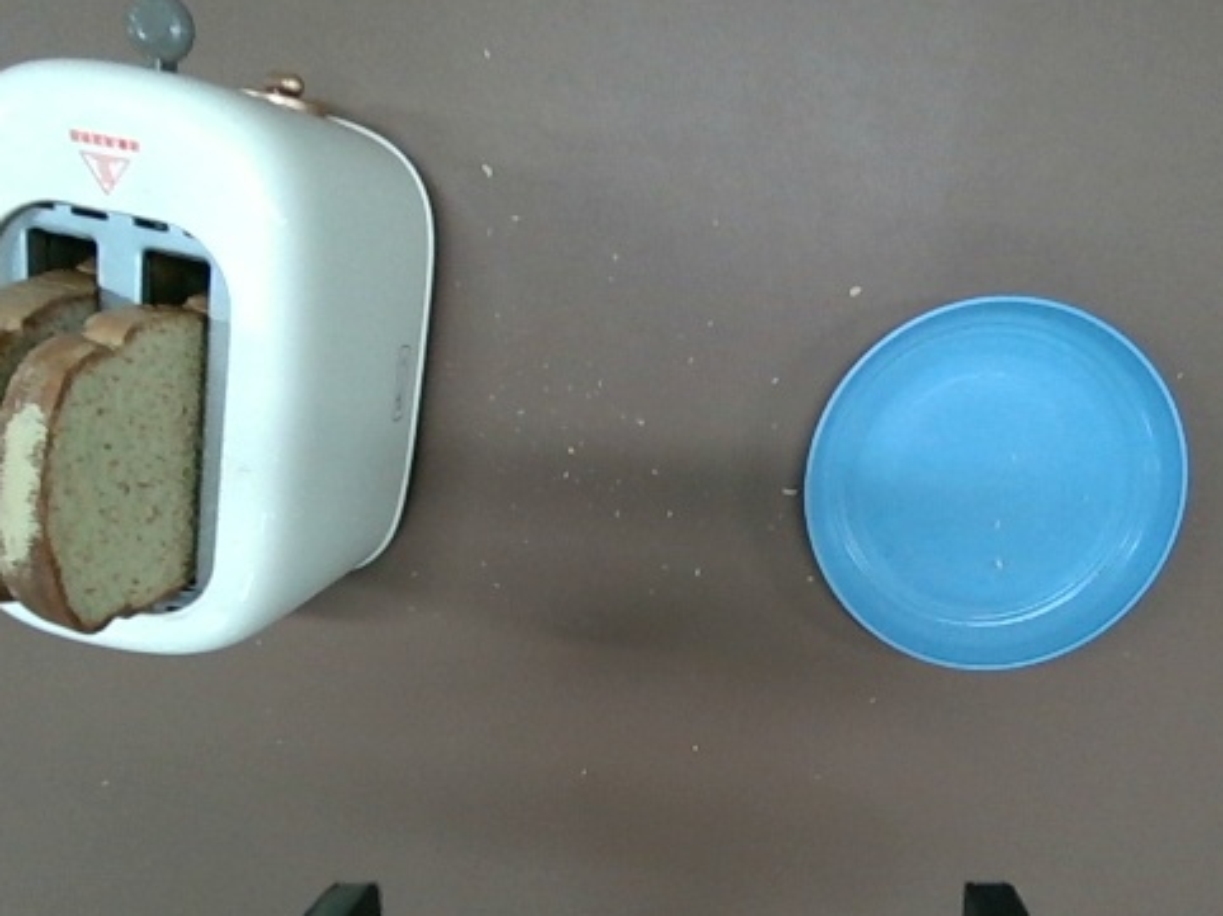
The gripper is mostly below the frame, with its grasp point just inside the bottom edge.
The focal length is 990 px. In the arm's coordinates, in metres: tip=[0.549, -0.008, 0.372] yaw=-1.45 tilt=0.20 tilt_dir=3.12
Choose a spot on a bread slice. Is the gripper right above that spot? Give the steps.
Bread slice: pixel (97, 445)
Where the gripper would land: (740, 449)
Gap right in the image ≈ -0.204 m
Gap up in the image ≈ 0.047 m
Image right, in the arm's axes = (cos(yaw), sin(yaw)) = (cos(-1.45), sin(-1.45)) = (0.121, -0.993)
Image up, in the arm's axes = (-sin(yaw), cos(yaw)) = (0.993, 0.121)
Move = gap right × image right + gap up × image up = -0.204 × (0.121, -0.993) + 0.047 × (0.993, 0.121) = (0.022, 0.208) m
Goal = tip + move = (0.549, -0.008) + (0.022, 0.208) = (0.571, 0.200) m
Distance to move = √(0.022² + 0.208²) = 0.209 m
Lined up (within 0.02 m)? 0.209 ≥ 0.02, so no
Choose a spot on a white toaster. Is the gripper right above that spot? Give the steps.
White toaster: pixel (242, 196)
Where the gripper would land: (740, 449)
Gap right in the image ≈ -0.170 m
Gap up in the image ≈ 0.125 m
Image right, in the arm's axes = (cos(yaw), sin(yaw)) = (cos(-1.45), sin(-1.45)) = (0.121, -0.993)
Image up, in the arm's axes = (-sin(yaw), cos(yaw)) = (0.993, 0.121)
Move = gap right × image right + gap up × image up = -0.170 × (0.121, -0.993) + 0.125 × (0.993, 0.121) = (0.104, 0.184) m
Goal = tip + move = (0.549, -0.008) + (0.104, 0.184) = (0.653, 0.176) m
Distance to move = √(0.104² + 0.184²) = 0.211 m
Lined up (within 0.02 m)? 0.211 ≥ 0.02, so no
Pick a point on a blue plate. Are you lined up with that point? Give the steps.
Blue plate: pixel (998, 455)
Where the gripper would land: (740, 449)
Gap right in the image ≈ 0.139 m
Gap up in the image ≈ -0.004 m
Image right, in the arm's axes = (cos(yaw), sin(yaw)) = (cos(-1.45), sin(-1.45)) = (0.121, -0.993)
Image up, in the arm's axes = (-sin(yaw), cos(yaw)) = (0.993, 0.121)
Move = gap right × image right + gap up × image up = 0.139 × (0.121, -0.993) + (-0.004) × (0.993, 0.121) = (0.013, -0.139) m
Goal = tip + move = (0.549, -0.008) + (0.013, -0.139) = (0.562, -0.147) m
Distance to move = √(0.013² + (-0.139)²) = 0.140 m
Lined up (within 0.02 m)? 0.140 ≥ 0.02, so no
